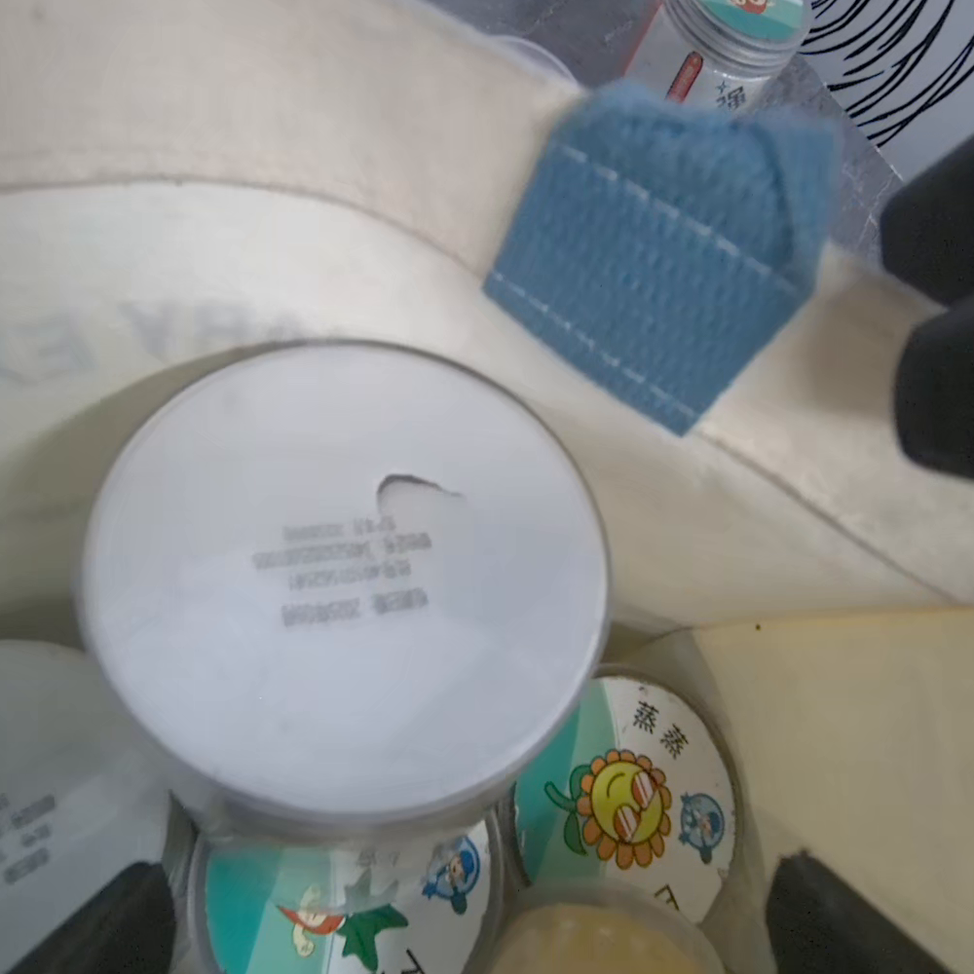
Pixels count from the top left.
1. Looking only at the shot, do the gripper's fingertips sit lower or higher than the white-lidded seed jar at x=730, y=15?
lower
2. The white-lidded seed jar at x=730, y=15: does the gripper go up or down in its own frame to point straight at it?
up
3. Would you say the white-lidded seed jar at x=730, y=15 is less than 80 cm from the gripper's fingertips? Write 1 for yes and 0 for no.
1
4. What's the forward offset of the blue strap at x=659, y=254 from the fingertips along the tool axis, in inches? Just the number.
1.3
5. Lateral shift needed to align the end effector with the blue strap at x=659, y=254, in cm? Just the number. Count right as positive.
2.6
